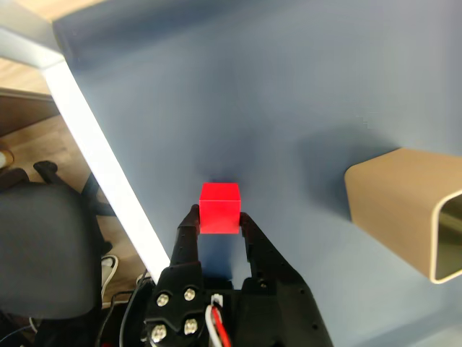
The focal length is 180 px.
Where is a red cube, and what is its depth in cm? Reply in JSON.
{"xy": [219, 208], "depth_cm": 13.8}
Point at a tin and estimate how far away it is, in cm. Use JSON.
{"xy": [404, 210], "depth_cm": 12.9}
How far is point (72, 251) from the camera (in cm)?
50.5
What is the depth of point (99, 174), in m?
0.180
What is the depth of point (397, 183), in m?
0.139
